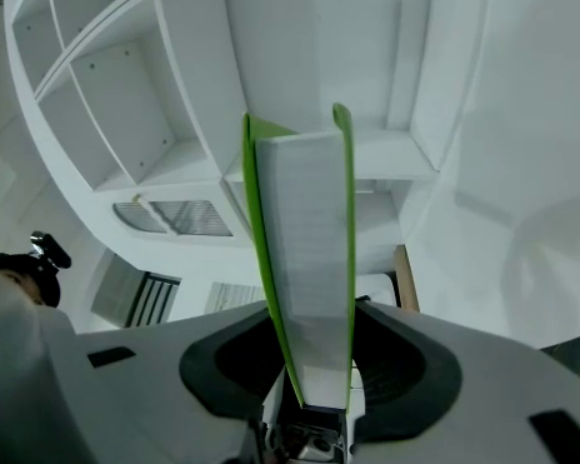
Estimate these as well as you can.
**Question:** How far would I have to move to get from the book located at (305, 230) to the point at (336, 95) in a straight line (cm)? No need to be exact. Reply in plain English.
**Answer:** The book located at (305, 230) and the point at (336, 95) are 53 cm apart.

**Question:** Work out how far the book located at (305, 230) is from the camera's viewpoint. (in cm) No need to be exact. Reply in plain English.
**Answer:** As far as I can tell, the book located at (305, 230) is 7 cm from the camera.

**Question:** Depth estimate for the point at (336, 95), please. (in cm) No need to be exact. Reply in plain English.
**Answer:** The range from the camera to the point at (336, 95) is 43 cm.

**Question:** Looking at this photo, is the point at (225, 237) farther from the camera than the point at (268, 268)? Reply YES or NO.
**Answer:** YES

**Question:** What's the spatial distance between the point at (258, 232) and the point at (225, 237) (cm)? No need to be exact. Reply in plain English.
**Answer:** The estimated distance from the point at (225, 237) to the point at (258, 232) is 59 cm.

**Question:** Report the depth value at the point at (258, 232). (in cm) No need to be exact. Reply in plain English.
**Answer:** The point at (258, 232) is at a depth of 8 cm.

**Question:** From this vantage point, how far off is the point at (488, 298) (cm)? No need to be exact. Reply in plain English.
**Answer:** In this image, the depth of the point at (488, 298) is roughly 20 cm.

